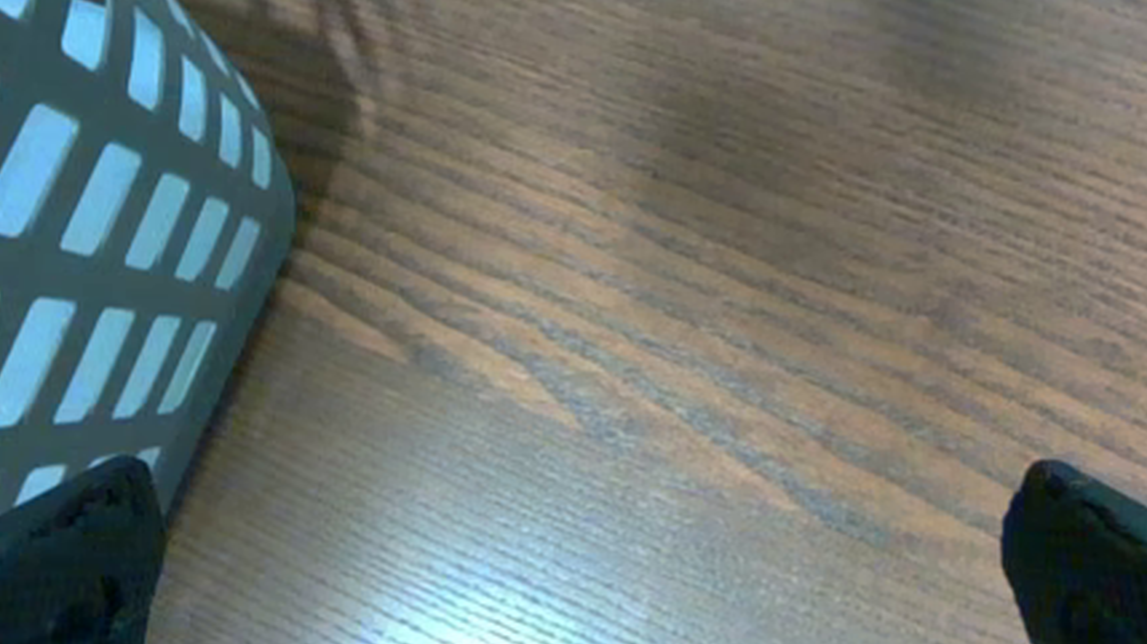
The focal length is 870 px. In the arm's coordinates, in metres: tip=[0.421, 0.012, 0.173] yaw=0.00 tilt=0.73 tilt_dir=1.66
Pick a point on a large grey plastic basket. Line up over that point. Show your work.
Large grey plastic basket: pixel (6, 209)
Where the gripper would land: (625, 466)
Error right in the image ≈ -0.104 m
Error up in the image ≈ 0.045 m
Image right, in the arm's axes = (cos(yaw), sin(yaw)) = (cos(0.00), sin(0.00)) = (1.000, 0.000)
Image up, in the arm's axes = (-sin(yaw), cos(yaw)) = (0.000, 1.000)
Move = error right · image right + error up · image up = -0.104 · (1.000, 0.000) + 0.045 · (0.000, 1.000) = (-0.104, 0.045) m
Target = tip + move = (0.421, 0.012) + (-0.104, 0.045) = (0.317, 0.057) m
Length of the move = √((-0.104)² + 0.045²) = 0.113 m
Lined up already (within 0.02 m)? 0.113 ≥ 0.02, so no
